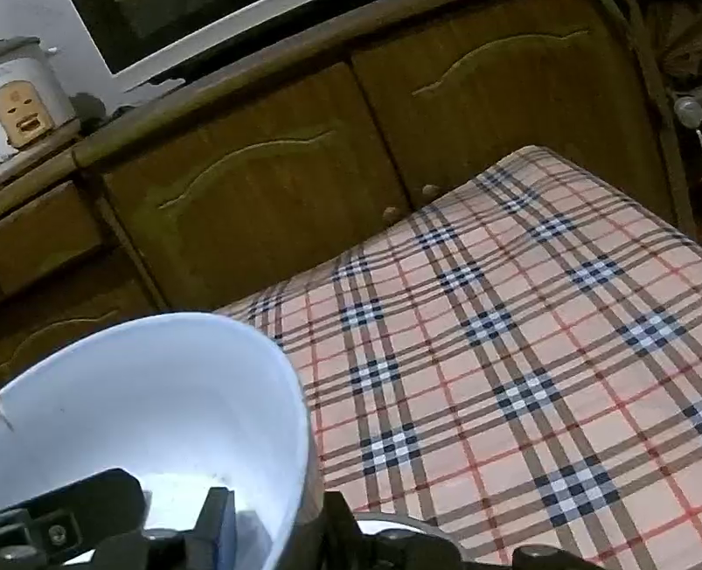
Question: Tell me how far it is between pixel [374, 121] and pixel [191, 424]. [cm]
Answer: 69.7

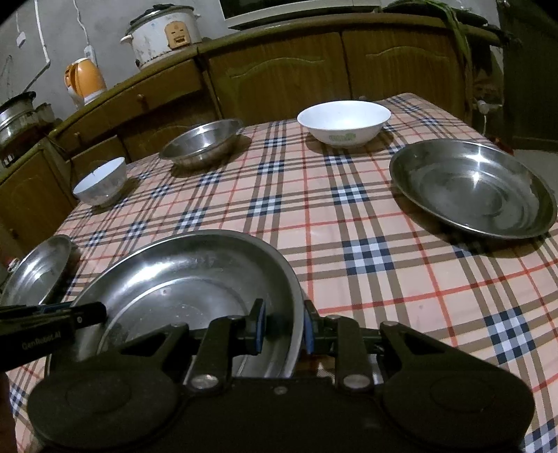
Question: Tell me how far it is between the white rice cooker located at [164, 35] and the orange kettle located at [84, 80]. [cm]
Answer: 39.4

